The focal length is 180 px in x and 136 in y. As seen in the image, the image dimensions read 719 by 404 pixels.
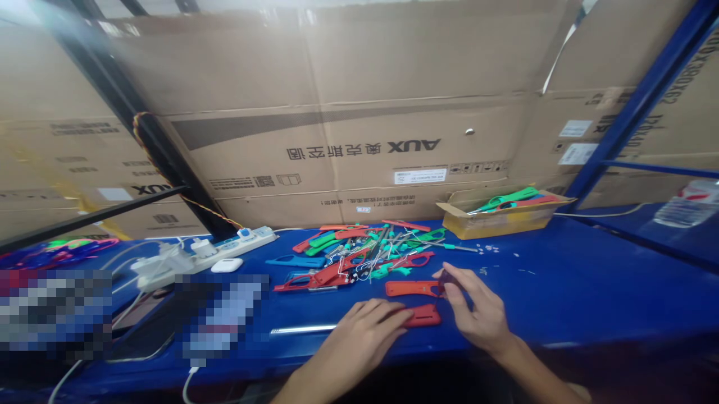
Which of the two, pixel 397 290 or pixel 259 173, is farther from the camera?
pixel 259 173

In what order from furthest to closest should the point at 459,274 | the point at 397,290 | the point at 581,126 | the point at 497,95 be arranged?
the point at 581,126, the point at 497,95, the point at 397,290, the point at 459,274

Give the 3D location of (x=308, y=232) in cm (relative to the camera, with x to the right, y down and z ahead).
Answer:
(-17.8, 12.8, 56.3)

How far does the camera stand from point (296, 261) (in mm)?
440

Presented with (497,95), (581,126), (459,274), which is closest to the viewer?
(459,274)

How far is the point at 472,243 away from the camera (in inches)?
18.87

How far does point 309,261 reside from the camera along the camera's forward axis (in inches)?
17.19

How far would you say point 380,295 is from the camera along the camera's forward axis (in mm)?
343

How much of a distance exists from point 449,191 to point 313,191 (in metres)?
0.40

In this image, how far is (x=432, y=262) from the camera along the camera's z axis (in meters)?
0.42

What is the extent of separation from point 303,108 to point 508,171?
590 mm

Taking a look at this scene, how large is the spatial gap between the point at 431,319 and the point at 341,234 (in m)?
0.30

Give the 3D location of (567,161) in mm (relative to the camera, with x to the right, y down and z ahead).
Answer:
(590, -156, 528)

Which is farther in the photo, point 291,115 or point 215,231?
point 215,231

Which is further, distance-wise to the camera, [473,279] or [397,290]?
[397,290]

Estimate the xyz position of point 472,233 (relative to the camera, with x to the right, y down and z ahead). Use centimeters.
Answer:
(28.6, 11.0, 47.9)

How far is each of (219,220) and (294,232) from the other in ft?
0.77

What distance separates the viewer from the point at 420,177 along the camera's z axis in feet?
1.66

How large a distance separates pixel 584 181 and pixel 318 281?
2.777ft

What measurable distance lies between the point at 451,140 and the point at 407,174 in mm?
148

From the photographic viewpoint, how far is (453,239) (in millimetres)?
501

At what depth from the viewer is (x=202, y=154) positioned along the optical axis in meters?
0.45

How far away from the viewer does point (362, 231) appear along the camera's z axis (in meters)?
0.53
